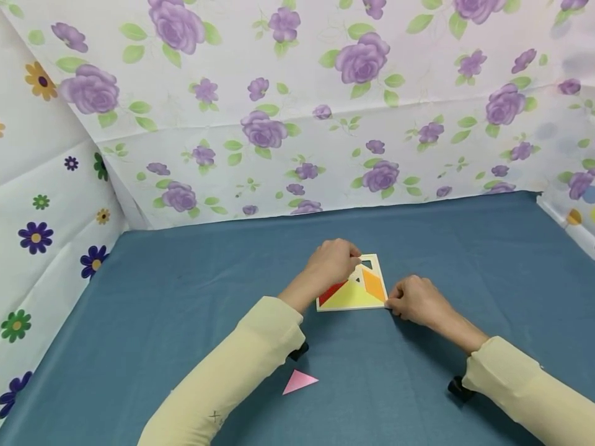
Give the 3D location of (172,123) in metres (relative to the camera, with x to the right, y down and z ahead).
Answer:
(-0.230, -0.203, 0.566)

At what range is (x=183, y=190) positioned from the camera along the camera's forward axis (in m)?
0.67

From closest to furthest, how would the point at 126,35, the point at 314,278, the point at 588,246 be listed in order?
the point at 314,278
the point at 126,35
the point at 588,246

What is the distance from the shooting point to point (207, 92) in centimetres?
52.5

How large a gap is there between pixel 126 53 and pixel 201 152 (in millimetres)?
200

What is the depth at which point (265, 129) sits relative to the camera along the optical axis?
57.3cm

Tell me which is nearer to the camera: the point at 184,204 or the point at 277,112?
the point at 277,112

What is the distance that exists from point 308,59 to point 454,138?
335 mm

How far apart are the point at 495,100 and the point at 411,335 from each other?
492mm

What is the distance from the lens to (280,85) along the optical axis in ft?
1.72

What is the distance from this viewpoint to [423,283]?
1.543 ft

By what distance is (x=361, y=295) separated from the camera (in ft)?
1.82

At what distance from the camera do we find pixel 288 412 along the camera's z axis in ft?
1.41

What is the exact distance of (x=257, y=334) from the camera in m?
0.37

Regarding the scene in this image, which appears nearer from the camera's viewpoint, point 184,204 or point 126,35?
point 126,35

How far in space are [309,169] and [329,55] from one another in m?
0.24

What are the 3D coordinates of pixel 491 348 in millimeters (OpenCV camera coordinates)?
(238, 171, 365)

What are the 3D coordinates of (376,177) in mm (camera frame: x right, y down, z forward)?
(176, -112, 673)

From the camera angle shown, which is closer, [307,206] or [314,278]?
[314,278]

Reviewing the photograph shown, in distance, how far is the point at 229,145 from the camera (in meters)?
0.59

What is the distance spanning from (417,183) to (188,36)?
53.3 centimetres

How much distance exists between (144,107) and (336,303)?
0.51 meters

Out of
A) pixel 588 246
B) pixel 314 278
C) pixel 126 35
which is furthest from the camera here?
pixel 588 246
